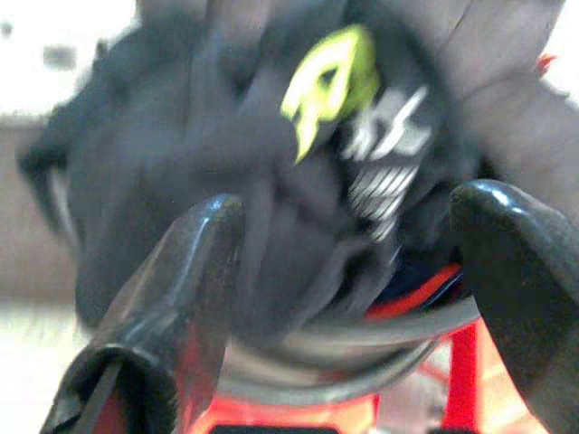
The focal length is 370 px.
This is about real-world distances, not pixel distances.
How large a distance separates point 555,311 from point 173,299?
64mm

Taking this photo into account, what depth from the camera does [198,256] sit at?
6.5 centimetres

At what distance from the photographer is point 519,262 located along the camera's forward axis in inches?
2.81

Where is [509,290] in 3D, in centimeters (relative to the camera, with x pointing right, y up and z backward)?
(4.6, -1.6, -7.4)

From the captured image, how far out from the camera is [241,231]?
0.299 feet

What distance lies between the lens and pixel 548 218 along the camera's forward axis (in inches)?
2.76

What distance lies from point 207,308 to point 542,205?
70mm

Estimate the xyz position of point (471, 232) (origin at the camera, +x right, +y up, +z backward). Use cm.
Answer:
(4.4, -0.5, -8.6)

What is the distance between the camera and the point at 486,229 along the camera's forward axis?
8.2 cm

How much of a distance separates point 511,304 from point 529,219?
18 millimetres

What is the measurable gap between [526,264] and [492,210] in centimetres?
1.4

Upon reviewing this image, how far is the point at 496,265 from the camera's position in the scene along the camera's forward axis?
0.078 metres

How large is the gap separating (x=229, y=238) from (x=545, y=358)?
6.4 cm

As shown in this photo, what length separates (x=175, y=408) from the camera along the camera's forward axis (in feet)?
0.188

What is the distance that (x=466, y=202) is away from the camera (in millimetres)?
89

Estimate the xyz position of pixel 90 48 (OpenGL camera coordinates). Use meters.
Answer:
(-0.313, 0.261, -0.585)

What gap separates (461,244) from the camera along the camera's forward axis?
89mm
